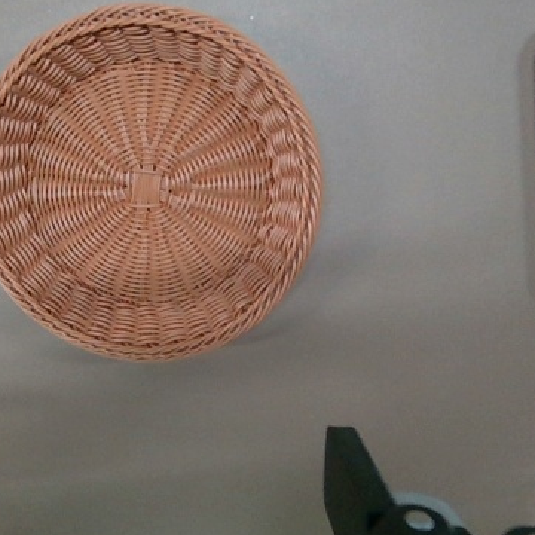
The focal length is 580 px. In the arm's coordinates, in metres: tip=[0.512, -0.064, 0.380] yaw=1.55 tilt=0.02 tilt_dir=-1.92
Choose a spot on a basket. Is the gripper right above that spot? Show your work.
Basket: at (144, 185)
Where the gripper would land: (197, 245)
Gap right in the picture ~ -0.046 m
Gap up in the picture ~ 0.055 m
Picture right, in the arm's axes = (cos(yaw), sin(yaw)) = (cos(1.55), sin(1.55)) = (0.021, 1.000)
Picture up, in the arm's axes = (-sin(yaw), cos(yaw)) = (-1.000, 0.021)
Move = gap right * picture right + gap up * picture up = -0.046 * (0.021, 1.000) + 0.055 * (-1.000, 0.021) = (-0.056, -0.045) m
Goal = tip + move = (0.512, -0.064) + (-0.056, -0.045) = (0.456, -0.109) m
Distance to move = sqrt((-0.056)**2 + (-0.045)**2) = 0.072 m
Lined up (within 0.02 m)? 0.072 >= 0.02, so no
